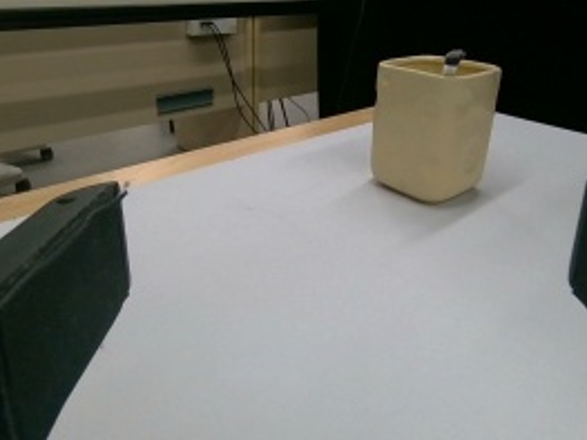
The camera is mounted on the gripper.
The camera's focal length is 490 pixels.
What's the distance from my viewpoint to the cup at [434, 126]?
~0.376 meters
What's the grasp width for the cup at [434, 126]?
~0.100 meters
